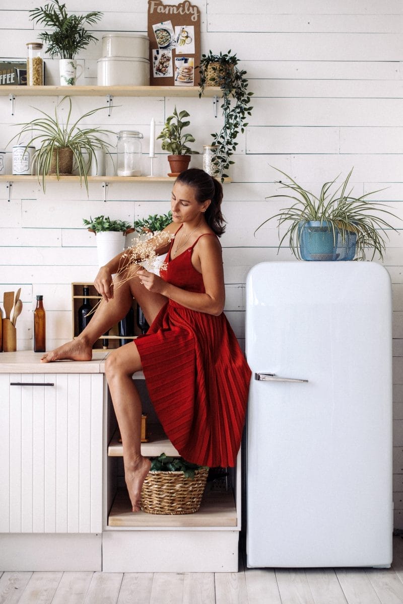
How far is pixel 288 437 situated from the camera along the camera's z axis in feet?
7.72

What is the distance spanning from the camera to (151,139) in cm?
272

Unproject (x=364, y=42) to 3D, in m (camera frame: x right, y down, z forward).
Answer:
(0.76, -1.21, 2.86)

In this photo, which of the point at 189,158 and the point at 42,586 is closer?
the point at 42,586

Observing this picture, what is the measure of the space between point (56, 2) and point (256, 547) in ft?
8.22

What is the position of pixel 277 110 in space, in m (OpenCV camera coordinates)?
(0.36, -0.90, 2.88)

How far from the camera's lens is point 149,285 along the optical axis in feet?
7.64

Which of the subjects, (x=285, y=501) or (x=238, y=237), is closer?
(x=285, y=501)

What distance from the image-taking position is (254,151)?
2.88m

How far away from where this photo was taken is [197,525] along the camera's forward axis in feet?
7.90

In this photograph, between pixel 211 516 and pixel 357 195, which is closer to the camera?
pixel 211 516

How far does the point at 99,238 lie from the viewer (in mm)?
2721

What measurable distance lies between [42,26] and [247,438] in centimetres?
206

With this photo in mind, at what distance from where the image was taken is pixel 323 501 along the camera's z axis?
7.71 ft

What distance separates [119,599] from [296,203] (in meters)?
1.84

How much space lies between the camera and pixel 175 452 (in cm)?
240

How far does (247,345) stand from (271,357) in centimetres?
11

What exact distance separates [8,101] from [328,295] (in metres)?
1.73

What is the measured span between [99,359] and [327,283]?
3.15 feet

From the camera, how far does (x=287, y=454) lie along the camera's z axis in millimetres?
2354

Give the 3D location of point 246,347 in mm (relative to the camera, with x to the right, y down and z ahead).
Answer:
(178, 180, 2418)
